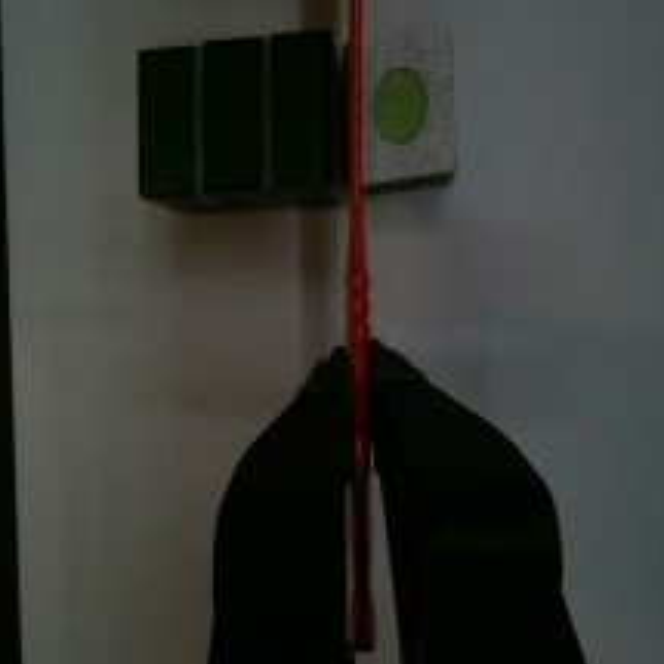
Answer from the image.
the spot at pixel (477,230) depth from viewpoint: 7.3 inches
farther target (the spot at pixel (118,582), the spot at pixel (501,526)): The spot at pixel (118,582)
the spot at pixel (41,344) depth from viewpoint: 8.3 inches
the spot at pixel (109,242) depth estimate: 8.1 inches
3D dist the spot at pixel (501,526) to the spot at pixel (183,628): 6.9 inches
